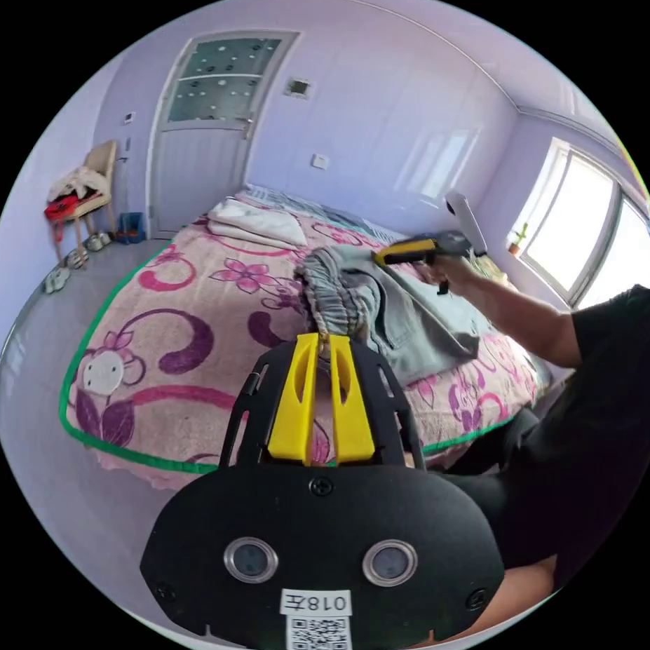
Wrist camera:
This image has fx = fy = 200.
measured depth of point (x=177, y=352) ... 21.9 centimeters.
point (x=342, y=169) depth estimate ... 131.3 centimeters.
true distance point (x=273, y=181) to point (x=177, y=352) ... 162.3 centimeters.
estimated 3D distance, point (x=342, y=169) to point (x=496, y=391) ... 175.2 centimeters.
